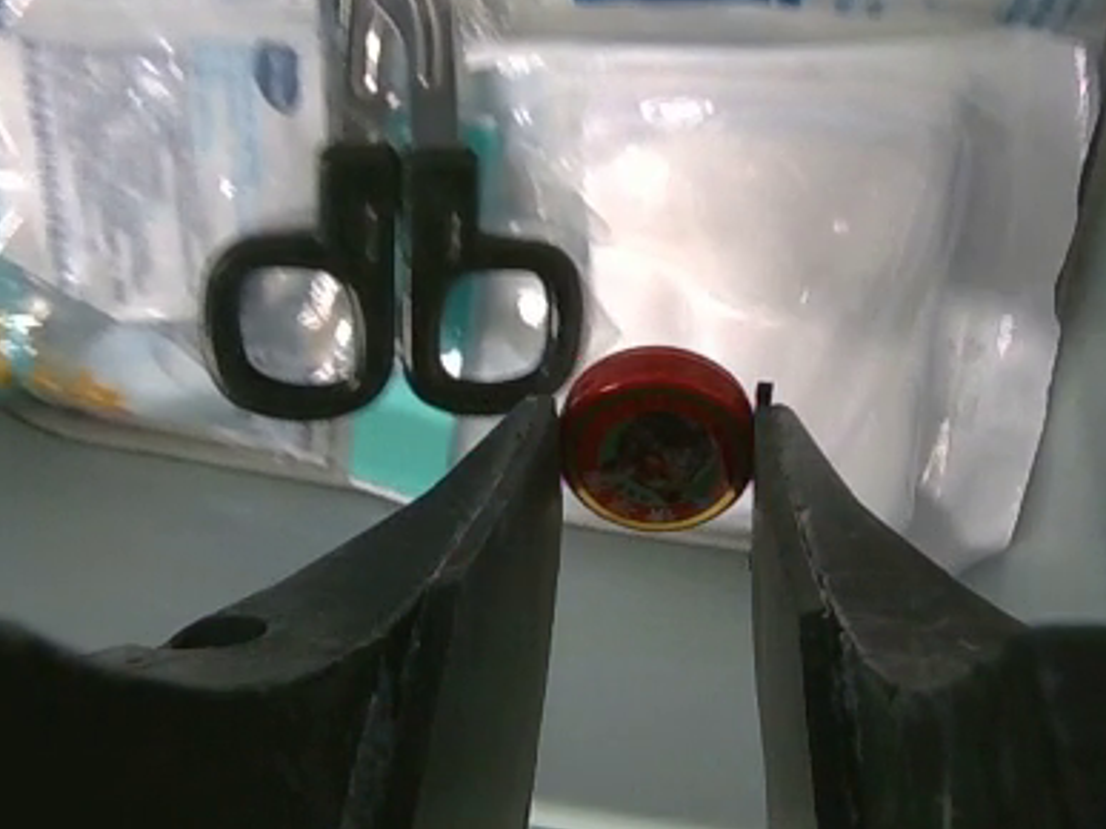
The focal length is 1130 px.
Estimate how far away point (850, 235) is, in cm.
18.2
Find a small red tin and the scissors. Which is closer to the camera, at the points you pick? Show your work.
Small red tin: at (658, 427), depth ≈ 13.9 cm
Scissors: at (378, 190), depth ≈ 17.9 cm
Compare the depths: 13.9 < 17.9
Answer: small red tin
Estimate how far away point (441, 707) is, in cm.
7.4
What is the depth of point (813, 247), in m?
0.183
